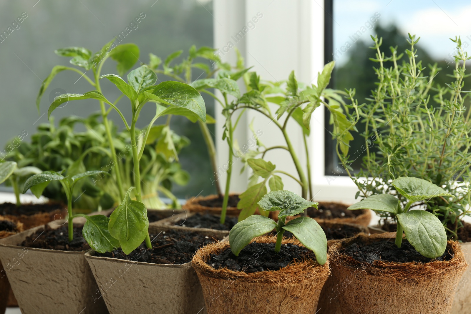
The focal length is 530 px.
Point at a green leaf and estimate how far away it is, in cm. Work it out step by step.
Position in the image: (129, 223)
Edge pixels: (127, 254), (131, 186)
Apparent size = sqrt((131 - 127)^2 + (254 - 186)^2) = 68 px
Physical size: about 4.3 cm
Depth = focal length * physical size / apparent size = 530 * 4.3 / 68 = 33.5 cm
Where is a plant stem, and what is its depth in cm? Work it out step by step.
Position in the image: (136, 166)
Edge pixels: (132, 104), (148, 248)
Apparent size = sqrt((148 - 132)^2 + (248 - 104)^2) = 145 px
Physical size: about 9.7 cm
Depth = focal length * physical size / apparent size = 530 * 9.7 / 145 = 35.5 cm
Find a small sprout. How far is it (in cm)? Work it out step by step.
Position in the image: (293, 226)
Edge pixels: (237, 223), (321, 228)
Apparent size = sqrt((321 - 237)^2 + (228 - 223)^2) = 84 px
Physical size: about 5.0 cm
Depth = focal length * physical size / apparent size = 530 * 5.0 / 84 = 31.5 cm
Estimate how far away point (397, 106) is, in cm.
37.2
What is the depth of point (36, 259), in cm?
37.7
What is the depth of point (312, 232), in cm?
31.0
